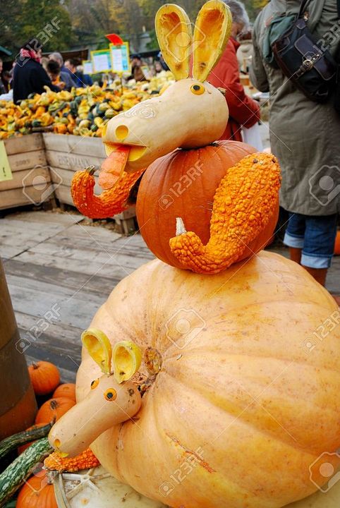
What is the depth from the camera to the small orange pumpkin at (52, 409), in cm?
195.5
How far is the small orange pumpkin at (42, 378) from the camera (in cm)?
223.2
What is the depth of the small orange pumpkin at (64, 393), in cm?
217.4
